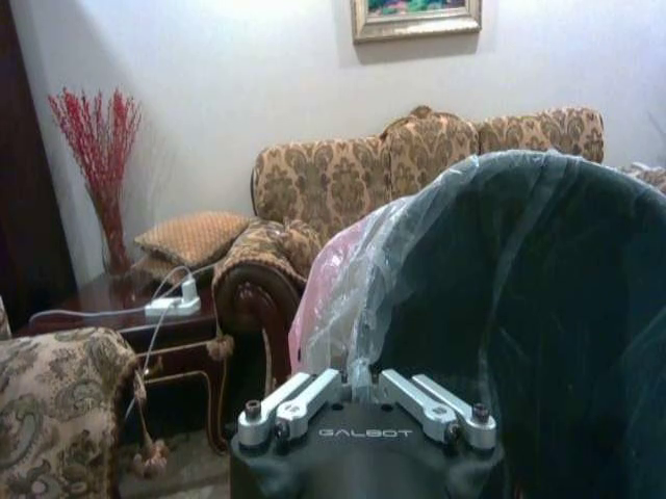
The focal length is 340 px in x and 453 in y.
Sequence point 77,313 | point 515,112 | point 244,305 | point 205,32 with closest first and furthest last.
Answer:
point 244,305, point 77,313, point 205,32, point 515,112

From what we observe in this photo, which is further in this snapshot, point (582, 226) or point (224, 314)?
point (224, 314)

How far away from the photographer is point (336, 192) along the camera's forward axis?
71.07 inches

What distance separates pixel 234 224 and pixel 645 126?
109.28 inches

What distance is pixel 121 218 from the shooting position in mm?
1859

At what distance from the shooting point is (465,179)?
0.279m

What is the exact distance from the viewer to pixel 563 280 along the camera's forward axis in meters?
0.298

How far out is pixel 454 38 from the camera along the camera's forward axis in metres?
2.073

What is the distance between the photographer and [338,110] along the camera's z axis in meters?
2.060

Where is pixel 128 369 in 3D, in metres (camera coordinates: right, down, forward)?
(-0.491, 0.209, 0.801)

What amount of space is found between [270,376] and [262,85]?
1.296 meters

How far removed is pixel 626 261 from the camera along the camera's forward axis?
10.48 inches

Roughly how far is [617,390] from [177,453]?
5.238 feet

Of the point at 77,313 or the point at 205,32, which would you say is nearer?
the point at 77,313

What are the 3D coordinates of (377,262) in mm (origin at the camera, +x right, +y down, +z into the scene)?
(31, 5, 250)

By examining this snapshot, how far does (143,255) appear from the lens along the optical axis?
6.142 feet

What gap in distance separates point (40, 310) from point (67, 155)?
671mm

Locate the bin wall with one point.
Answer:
(520, 312)
